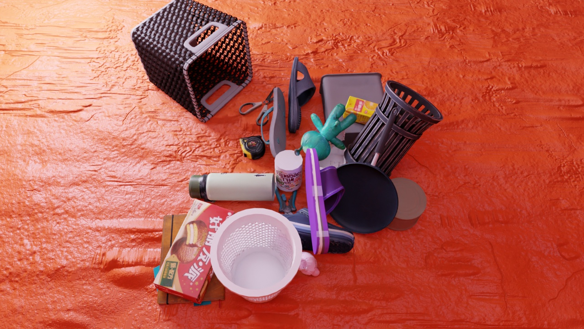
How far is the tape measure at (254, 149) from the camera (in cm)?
123.5
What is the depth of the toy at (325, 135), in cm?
111.5
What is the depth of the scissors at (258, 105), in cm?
133.1
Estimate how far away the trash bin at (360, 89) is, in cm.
128.0
